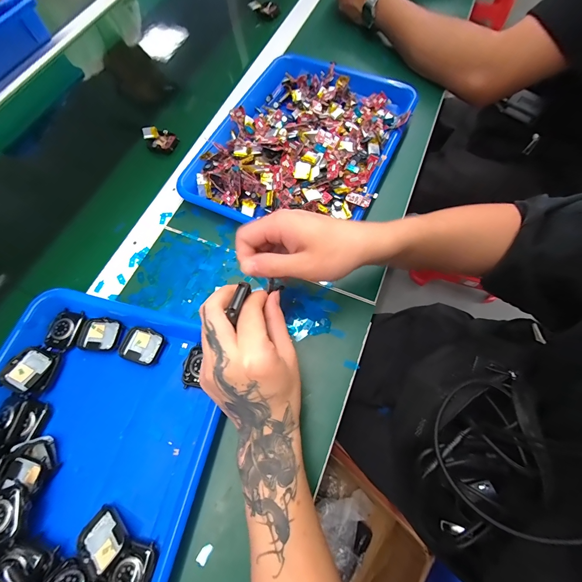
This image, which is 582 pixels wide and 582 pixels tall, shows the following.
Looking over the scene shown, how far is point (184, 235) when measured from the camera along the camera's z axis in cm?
38.2

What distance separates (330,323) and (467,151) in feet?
2.11

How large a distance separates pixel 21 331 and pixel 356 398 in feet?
1.47

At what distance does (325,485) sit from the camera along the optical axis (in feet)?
2.74

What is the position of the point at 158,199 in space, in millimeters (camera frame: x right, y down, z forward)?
(-195, -135, 412)

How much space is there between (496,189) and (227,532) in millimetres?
780

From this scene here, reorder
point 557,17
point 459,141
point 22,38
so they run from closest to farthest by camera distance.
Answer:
point 557,17, point 22,38, point 459,141

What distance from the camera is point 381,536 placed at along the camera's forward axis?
779 millimetres

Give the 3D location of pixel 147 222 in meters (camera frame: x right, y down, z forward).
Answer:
(-0.201, -0.096, 0.392)

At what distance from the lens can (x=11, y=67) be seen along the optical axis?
1.750ft

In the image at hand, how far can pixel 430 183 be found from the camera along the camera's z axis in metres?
0.68

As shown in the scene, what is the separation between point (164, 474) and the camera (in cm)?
27.6

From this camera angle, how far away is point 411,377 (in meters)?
0.41

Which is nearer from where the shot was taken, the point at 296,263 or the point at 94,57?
the point at 296,263

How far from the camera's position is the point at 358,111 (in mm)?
422

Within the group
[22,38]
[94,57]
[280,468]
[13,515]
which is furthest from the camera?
[94,57]

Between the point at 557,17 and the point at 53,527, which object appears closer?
the point at 53,527

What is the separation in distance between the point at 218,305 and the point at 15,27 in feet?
2.39

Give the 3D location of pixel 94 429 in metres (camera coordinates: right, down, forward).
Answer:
(-0.203, 0.143, 0.289)

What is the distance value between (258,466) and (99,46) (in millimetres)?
1355

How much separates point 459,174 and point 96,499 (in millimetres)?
851

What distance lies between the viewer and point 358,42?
525mm

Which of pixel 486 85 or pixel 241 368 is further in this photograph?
pixel 486 85
